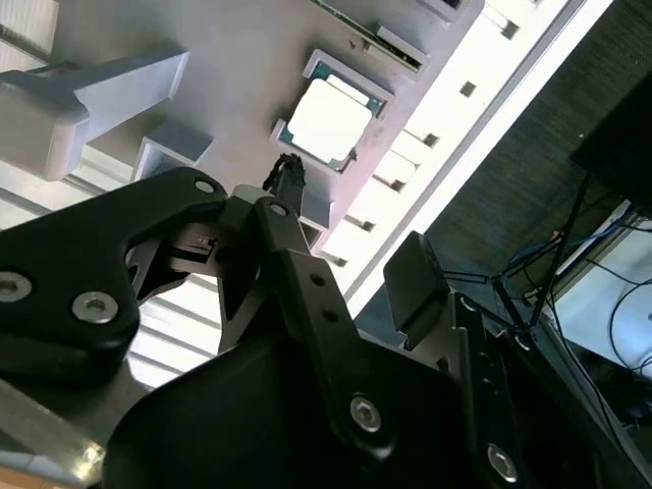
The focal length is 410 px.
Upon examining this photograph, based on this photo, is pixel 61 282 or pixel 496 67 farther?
pixel 496 67

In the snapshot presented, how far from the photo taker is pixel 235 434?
6.0 centimetres

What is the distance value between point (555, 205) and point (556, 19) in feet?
3.68

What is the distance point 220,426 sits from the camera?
0.06 meters

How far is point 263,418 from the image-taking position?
0.06m

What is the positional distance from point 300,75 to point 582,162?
1131 mm

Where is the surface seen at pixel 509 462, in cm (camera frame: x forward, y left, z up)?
(7.0, -3.2, -3.9)

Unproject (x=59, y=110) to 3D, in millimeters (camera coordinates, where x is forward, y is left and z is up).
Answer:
(133, 89, 44)

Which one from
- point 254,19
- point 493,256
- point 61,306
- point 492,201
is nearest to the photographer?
point 61,306

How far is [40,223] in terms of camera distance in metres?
0.07

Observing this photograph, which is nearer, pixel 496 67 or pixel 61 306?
pixel 61 306

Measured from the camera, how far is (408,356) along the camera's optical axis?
93mm

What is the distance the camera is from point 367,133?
27.0cm

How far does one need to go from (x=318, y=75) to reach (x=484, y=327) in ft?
0.61

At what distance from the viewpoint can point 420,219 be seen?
0.31 m

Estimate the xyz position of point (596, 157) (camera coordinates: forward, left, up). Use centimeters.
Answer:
(108.4, -73.8, 22.8)

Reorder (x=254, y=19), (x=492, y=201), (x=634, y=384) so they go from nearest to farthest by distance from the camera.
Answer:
1. (x=254, y=19)
2. (x=492, y=201)
3. (x=634, y=384)

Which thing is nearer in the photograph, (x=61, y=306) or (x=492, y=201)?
(x=61, y=306)

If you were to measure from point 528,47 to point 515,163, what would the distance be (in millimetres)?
996

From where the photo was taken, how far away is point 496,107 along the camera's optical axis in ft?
0.87

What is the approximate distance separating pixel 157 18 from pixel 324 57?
104mm

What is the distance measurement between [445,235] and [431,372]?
1.24 metres

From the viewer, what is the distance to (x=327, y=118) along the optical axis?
0.825ft
